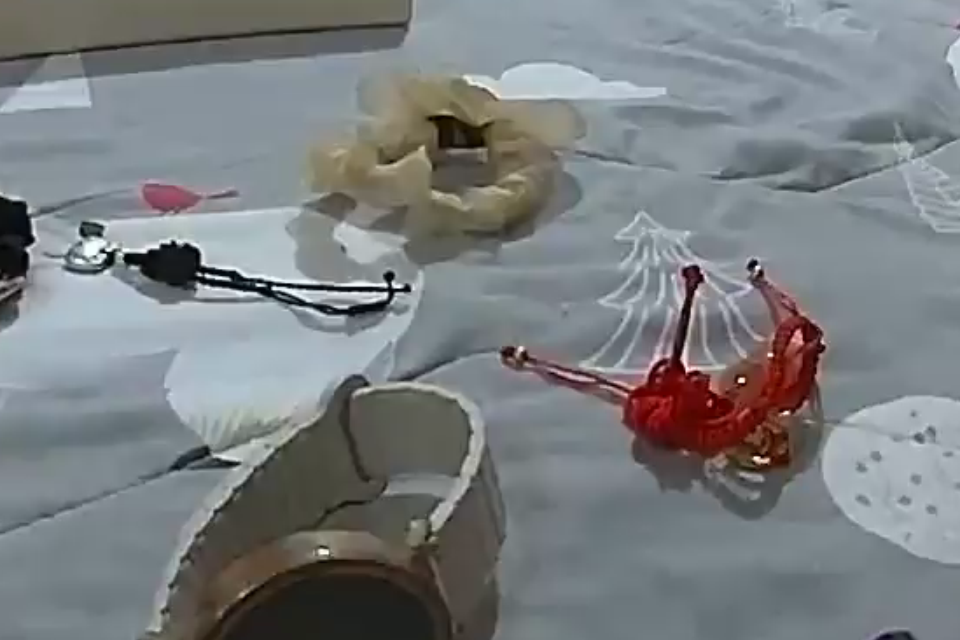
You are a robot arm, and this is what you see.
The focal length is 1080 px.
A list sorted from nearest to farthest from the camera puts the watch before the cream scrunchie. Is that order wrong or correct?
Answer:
Correct
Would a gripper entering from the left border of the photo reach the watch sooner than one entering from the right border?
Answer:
Yes
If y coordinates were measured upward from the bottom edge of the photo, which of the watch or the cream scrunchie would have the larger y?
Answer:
The cream scrunchie
